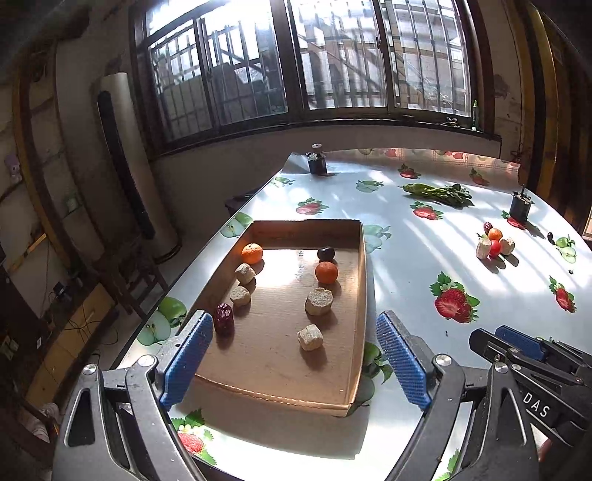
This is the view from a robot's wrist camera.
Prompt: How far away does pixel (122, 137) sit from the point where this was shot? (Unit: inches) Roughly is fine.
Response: 48 in

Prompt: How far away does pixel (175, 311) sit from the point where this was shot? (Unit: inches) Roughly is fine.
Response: 12 in

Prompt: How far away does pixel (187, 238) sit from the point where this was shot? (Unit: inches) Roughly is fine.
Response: 82 in

